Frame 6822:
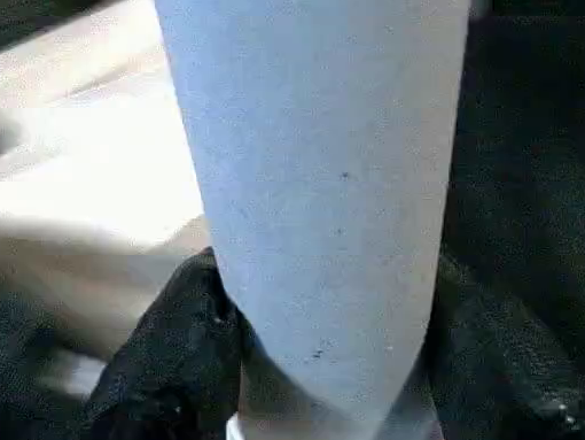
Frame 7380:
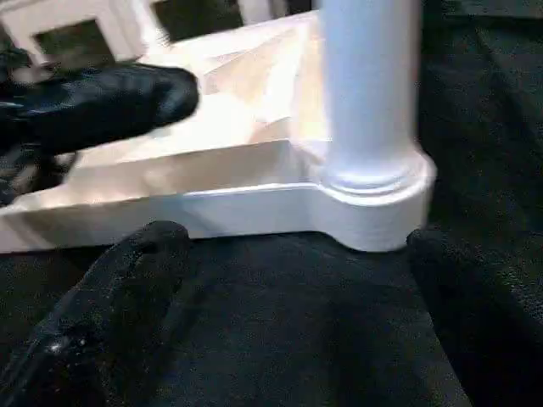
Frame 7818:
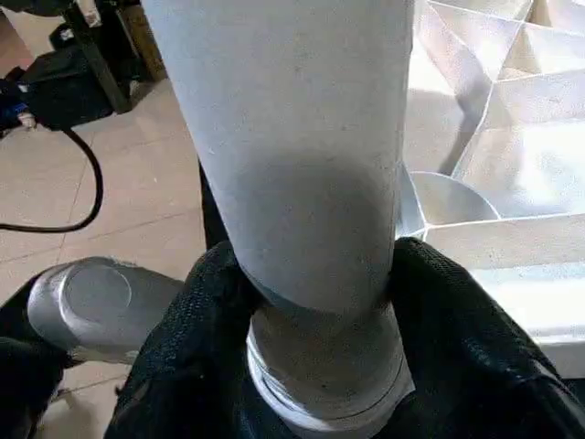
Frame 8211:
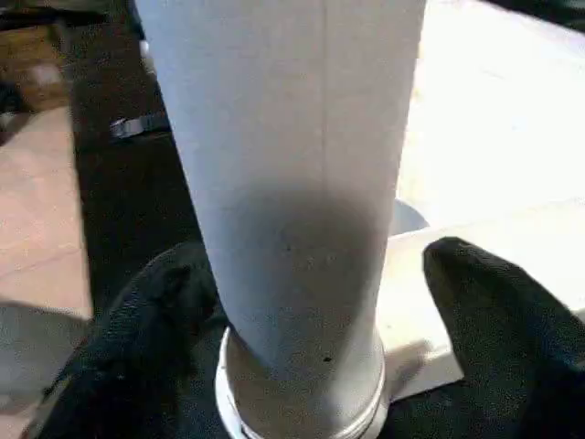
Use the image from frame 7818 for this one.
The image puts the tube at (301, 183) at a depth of 6.5 cm.
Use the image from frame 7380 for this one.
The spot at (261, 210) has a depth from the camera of 19.7 cm.
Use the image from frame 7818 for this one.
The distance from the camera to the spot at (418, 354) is 8.2 cm.
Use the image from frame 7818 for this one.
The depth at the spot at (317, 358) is 10.0 cm.
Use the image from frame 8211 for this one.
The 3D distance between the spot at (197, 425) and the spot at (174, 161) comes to 19.9 cm.
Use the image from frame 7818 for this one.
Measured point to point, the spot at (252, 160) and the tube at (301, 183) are 1.0 cm apart.
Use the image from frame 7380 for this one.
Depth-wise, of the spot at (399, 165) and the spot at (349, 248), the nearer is the spot at (399, 165).
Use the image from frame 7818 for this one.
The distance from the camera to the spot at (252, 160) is 6.3 cm.
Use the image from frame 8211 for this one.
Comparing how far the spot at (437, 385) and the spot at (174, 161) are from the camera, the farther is the spot at (174, 161).
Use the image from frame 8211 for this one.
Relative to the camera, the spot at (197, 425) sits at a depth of 14.5 cm.
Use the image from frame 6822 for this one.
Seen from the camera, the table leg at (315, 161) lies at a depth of 5.9 cm.
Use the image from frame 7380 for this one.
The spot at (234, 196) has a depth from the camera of 19.2 cm.
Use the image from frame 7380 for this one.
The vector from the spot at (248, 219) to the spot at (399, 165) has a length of 9.1 cm.
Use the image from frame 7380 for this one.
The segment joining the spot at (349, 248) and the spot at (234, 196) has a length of 7.1 cm.
